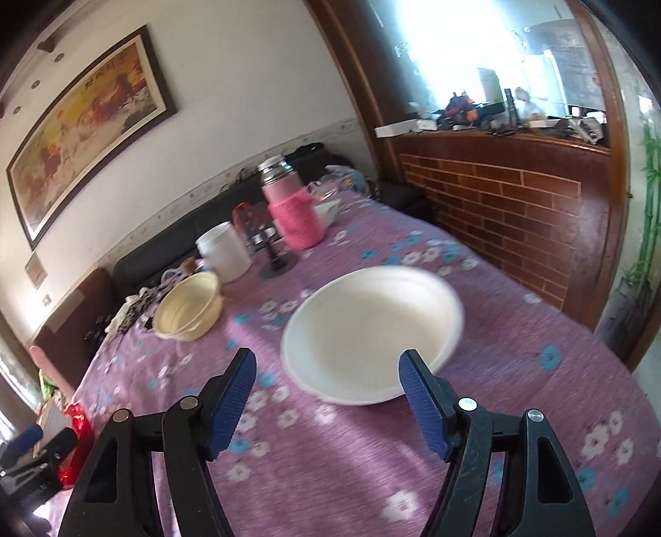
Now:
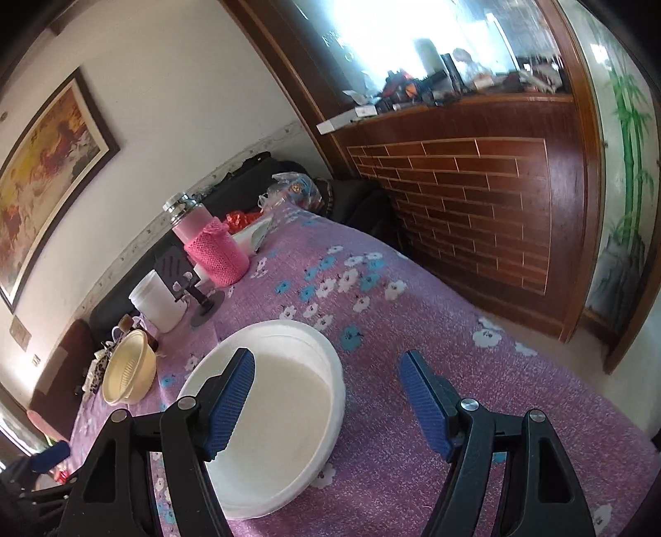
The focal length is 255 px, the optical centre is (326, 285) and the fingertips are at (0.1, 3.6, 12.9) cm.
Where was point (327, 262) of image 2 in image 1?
[411, 240]
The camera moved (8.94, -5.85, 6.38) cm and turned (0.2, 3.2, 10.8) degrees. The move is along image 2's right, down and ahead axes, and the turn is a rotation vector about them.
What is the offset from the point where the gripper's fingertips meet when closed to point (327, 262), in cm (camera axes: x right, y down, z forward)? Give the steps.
In image 1: (411, 240)
Lens distortion: too large to triangulate
Estimated depth ~ 30.2 cm
Right of the camera = (x - centre x) * depth / focal length = (327 - 326) * 30.2 / 255 = 0.1 cm
Down from the camera = (y - centre y) * depth / focal length = (262 - 285) * 30.2 / 255 = -2.7 cm
Offset = (right, down, depth) - fingertips = (0.1, -2.7, 30.2) - (0.1, 3.6, 12.9) = (0.0, -6.3, 17.3) cm
Between the fingers? no
